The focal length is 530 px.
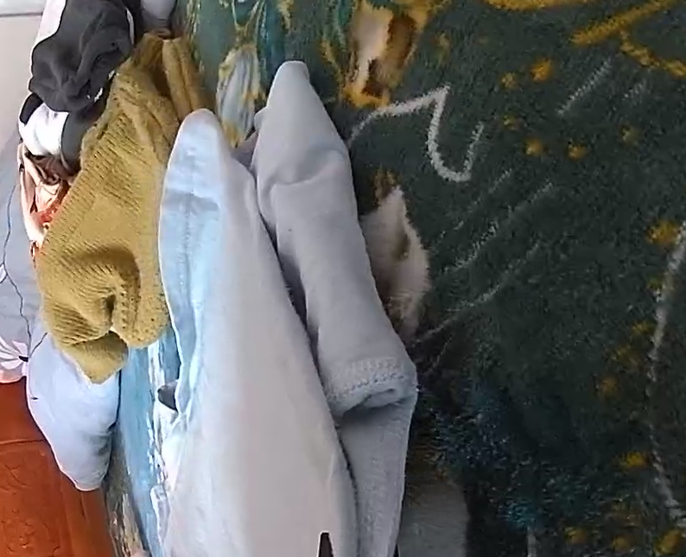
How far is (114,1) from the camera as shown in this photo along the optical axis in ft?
1.26

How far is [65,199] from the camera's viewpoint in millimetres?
432

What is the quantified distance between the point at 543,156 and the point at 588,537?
79 mm

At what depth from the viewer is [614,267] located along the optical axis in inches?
3.53

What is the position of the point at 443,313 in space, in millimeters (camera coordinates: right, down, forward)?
(26, 9, 136)

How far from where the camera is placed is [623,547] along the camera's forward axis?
0.08m

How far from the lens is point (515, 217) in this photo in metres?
0.11

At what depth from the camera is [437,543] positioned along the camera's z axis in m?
0.13

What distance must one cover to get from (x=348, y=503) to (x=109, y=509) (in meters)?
1.21

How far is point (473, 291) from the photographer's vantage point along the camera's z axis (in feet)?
0.41

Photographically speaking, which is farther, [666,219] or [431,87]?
[431,87]

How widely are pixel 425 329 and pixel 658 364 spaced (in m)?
0.07

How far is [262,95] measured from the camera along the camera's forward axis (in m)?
0.24

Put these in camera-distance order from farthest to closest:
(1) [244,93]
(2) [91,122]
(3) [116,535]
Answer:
(3) [116,535] → (2) [91,122] → (1) [244,93]

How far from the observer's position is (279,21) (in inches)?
8.94

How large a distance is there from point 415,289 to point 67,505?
1.36m

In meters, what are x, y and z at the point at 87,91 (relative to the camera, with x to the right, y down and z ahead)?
(-0.193, -0.156, 0.365)

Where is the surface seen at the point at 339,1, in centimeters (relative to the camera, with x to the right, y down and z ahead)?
(-0.2, -10.6, 18.1)

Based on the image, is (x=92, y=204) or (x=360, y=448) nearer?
(x=360, y=448)

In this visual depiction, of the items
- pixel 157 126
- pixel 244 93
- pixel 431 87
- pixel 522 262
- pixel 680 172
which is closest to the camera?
pixel 680 172

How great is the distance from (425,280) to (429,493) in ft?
0.19

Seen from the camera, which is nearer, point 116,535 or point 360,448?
point 360,448
